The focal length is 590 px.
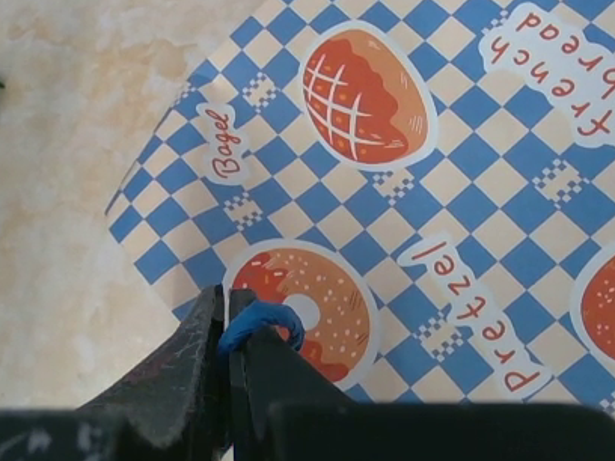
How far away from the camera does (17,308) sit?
1.305 feet

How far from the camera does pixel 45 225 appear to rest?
40.3 centimetres

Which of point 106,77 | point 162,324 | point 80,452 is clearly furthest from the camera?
point 106,77

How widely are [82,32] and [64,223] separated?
0.14 meters

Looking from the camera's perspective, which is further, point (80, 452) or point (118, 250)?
point (118, 250)

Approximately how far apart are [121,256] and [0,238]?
10.4 cm

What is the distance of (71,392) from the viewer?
1.239ft

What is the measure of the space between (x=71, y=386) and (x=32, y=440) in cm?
38.5

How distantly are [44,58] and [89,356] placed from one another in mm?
227

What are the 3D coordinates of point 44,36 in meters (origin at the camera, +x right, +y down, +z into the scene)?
(-0.202, -0.149, 0.431)

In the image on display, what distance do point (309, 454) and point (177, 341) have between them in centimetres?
7.3

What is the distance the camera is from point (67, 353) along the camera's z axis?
38.3 centimetres

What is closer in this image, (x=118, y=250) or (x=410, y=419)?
(x=410, y=419)

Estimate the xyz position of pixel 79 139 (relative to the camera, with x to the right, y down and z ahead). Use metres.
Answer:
(-0.164, -0.065, 0.408)

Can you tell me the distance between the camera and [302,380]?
0.09m

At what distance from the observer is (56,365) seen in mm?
383

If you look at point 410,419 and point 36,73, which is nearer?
point 410,419

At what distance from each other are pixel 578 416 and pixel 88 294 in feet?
1.27

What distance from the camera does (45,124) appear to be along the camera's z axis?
0.42 meters

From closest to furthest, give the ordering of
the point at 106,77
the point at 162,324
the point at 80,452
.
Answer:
the point at 80,452
the point at 162,324
the point at 106,77

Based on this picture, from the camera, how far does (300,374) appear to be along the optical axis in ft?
0.29

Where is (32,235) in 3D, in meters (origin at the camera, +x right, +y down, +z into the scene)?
(-0.197, 0.004, 0.404)

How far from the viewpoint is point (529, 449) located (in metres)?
0.03
